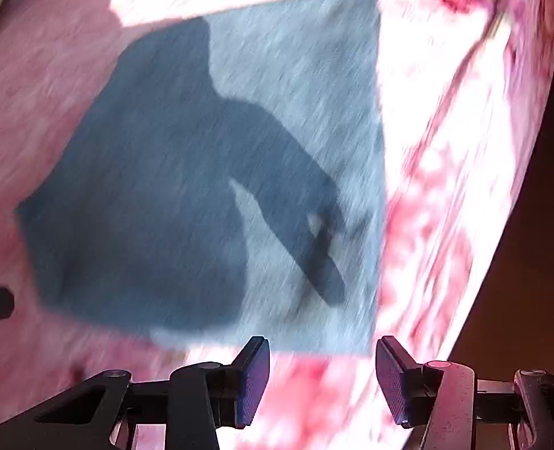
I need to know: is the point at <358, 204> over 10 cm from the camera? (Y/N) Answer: Y
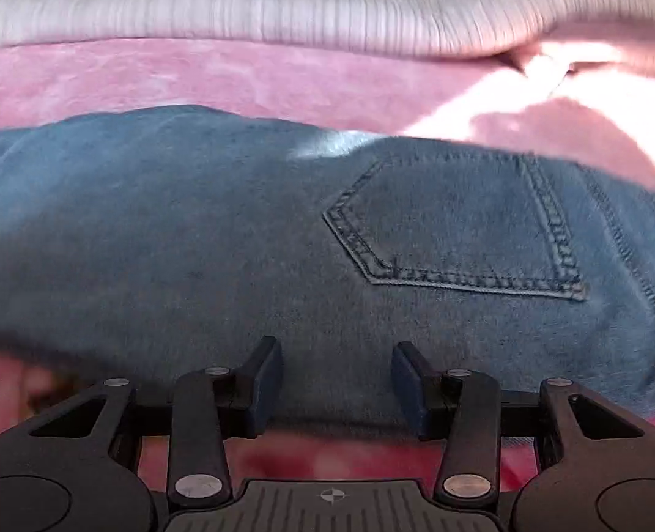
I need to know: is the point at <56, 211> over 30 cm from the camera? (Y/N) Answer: N
